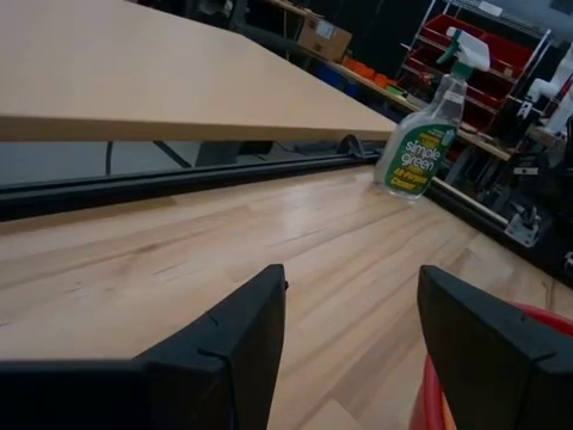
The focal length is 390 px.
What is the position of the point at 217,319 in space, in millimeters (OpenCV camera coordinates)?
(-13, 19, 73)

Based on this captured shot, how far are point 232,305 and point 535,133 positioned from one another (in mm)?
3076

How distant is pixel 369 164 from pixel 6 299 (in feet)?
2.134

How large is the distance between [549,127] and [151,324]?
9.906 feet

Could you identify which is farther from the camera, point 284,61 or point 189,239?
point 284,61

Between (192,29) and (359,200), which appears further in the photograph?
(192,29)

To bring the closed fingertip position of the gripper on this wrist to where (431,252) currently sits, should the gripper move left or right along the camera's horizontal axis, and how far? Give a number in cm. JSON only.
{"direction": "right", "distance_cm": 18.3}

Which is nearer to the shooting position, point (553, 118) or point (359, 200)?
point (359, 200)

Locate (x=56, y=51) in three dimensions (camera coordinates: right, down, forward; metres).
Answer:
(-0.294, -0.210, 0.528)

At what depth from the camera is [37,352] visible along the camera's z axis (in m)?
0.225

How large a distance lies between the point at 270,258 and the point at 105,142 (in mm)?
232

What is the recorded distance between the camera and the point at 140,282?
29.6cm

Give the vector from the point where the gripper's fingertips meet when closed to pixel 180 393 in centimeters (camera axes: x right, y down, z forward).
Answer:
(-3.3, -0.1, -6.4)

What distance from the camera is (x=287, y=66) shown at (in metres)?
1.190

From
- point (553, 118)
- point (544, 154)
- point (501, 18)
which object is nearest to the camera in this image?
point (544, 154)

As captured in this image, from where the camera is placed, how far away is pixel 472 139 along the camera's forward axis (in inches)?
105.98

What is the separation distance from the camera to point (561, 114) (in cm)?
243.6

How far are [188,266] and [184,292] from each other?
3.0 cm

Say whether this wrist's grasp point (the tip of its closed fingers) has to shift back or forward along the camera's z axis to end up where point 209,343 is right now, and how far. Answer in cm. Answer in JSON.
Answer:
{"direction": "back", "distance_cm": 4.3}

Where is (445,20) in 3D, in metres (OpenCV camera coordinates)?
(1.797, -2.191, 4.197)

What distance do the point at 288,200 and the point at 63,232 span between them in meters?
0.260

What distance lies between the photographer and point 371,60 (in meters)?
4.124

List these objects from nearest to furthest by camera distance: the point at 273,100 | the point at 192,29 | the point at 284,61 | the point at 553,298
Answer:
the point at 553,298 < the point at 273,100 < the point at 192,29 < the point at 284,61

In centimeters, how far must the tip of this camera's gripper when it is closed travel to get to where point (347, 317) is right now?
24.8

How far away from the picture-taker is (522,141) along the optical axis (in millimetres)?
2764

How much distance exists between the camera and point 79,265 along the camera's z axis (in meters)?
0.290

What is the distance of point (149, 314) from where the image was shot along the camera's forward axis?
0.272m
